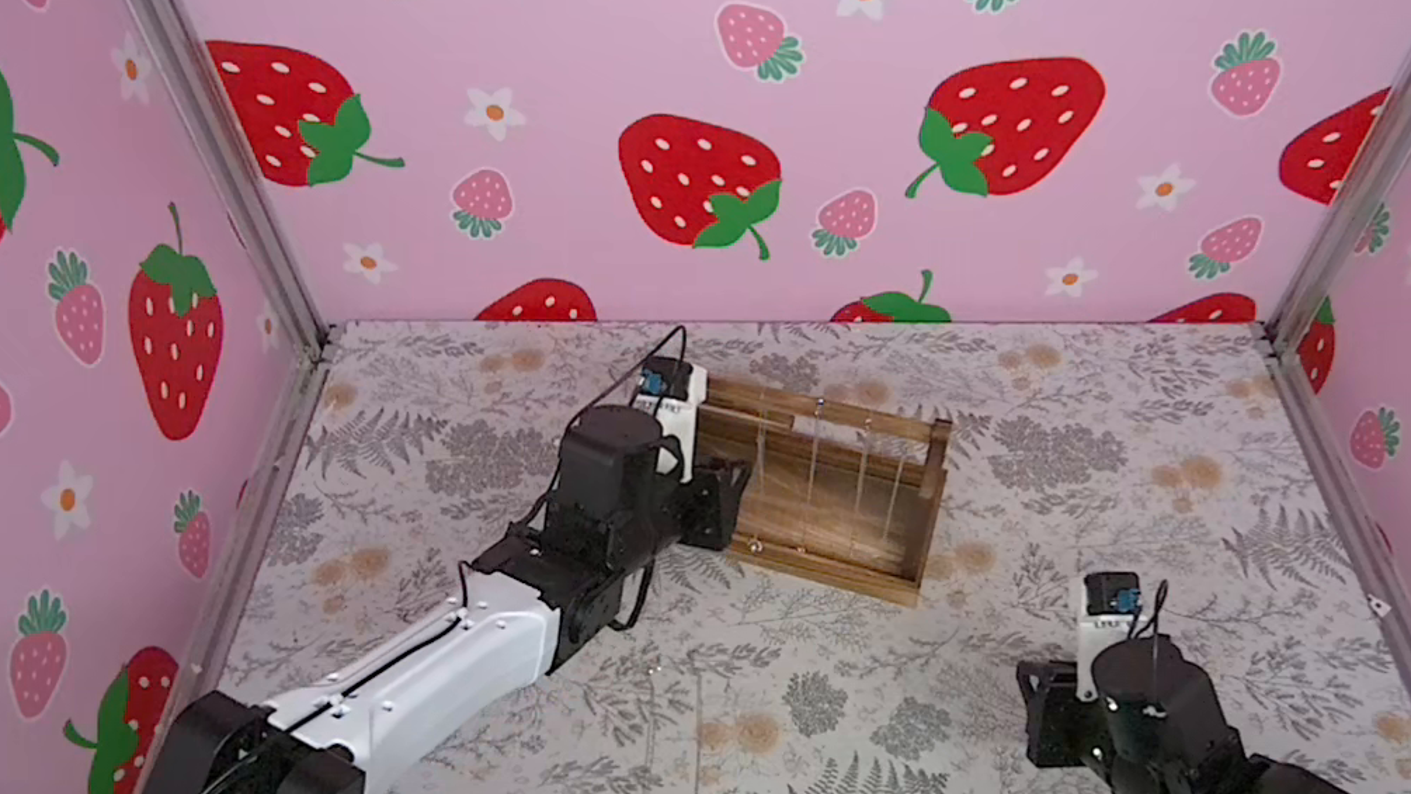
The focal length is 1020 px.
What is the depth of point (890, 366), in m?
1.21
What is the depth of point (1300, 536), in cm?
105.7
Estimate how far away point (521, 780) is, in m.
0.90
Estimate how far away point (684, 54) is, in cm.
100.4
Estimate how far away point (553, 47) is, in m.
0.99
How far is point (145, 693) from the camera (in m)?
0.94
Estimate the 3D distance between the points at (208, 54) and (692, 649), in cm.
74.0
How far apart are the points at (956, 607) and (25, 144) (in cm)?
88.5
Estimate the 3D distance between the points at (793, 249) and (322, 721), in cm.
83.2
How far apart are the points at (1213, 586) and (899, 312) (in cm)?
48.1
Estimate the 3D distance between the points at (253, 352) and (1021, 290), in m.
0.90
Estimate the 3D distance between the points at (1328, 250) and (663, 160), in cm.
75.8
